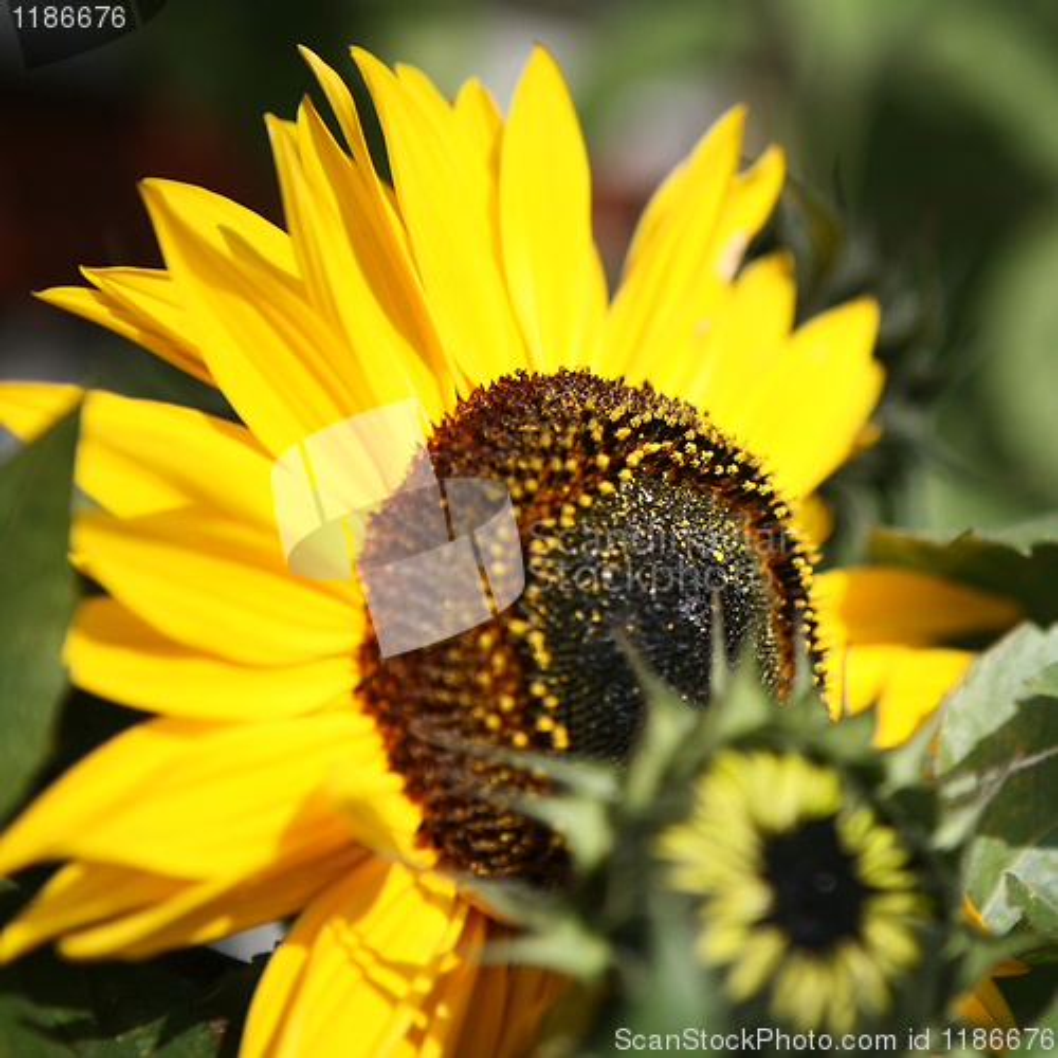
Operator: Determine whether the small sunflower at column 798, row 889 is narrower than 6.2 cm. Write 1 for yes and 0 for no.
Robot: 1
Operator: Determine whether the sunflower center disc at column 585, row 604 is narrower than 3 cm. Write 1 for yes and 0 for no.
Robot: 0
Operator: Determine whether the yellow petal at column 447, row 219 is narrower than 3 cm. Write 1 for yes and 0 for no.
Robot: 1
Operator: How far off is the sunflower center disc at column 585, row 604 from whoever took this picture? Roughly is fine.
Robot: 23 cm.
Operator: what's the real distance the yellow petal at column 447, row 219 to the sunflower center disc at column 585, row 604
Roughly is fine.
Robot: 7 cm.
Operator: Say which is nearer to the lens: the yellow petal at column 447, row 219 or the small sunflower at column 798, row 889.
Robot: The small sunflower.
